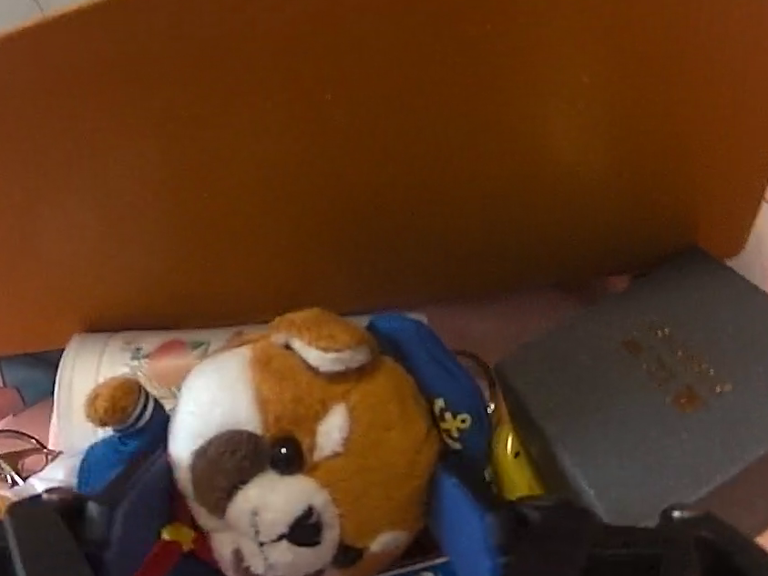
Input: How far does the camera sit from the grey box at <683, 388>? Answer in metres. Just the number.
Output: 0.140
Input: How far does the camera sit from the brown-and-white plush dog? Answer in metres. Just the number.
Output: 0.127
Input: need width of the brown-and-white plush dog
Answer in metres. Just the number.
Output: 0.052
